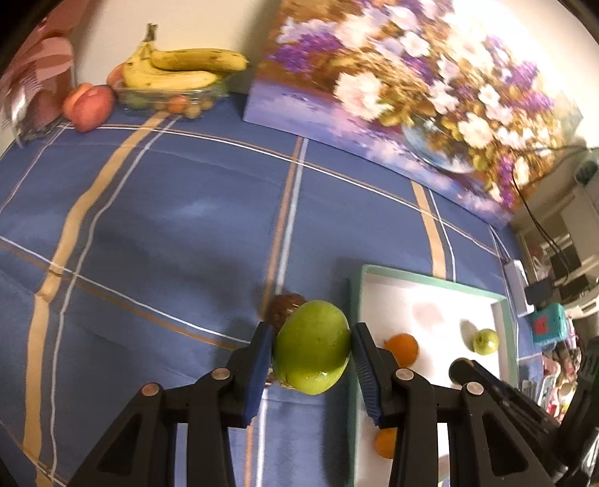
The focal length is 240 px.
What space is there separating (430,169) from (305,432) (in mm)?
418

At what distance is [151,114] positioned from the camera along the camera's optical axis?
29.0 cm

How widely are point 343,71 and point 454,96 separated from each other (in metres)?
0.173

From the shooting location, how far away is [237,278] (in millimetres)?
208

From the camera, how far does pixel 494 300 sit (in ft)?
0.935

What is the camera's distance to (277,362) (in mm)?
107

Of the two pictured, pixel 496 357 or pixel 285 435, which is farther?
pixel 496 357

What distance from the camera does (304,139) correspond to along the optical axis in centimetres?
34.3

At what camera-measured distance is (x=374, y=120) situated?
31.6cm

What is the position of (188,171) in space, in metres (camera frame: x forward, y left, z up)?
(0.250, 0.128, 0.085)

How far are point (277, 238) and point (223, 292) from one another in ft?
0.249

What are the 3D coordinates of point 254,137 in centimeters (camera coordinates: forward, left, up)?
(31.2, 6.4, 14.9)

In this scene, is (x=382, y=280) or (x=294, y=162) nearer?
(x=382, y=280)

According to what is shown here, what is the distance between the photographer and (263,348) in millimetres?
92

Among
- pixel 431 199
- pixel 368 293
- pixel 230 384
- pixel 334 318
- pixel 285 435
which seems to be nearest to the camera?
pixel 230 384

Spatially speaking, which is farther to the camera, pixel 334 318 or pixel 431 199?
pixel 431 199

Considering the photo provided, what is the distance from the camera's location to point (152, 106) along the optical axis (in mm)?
288

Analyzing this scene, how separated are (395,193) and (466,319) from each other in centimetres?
21.2

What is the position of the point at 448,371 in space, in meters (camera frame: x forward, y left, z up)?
(0.147, -0.121, -0.101)

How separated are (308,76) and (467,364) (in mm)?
374

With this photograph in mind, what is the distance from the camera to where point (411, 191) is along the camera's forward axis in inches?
14.19

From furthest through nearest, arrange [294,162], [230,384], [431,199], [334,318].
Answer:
[431,199] → [294,162] → [334,318] → [230,384]

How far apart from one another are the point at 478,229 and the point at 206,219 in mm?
483
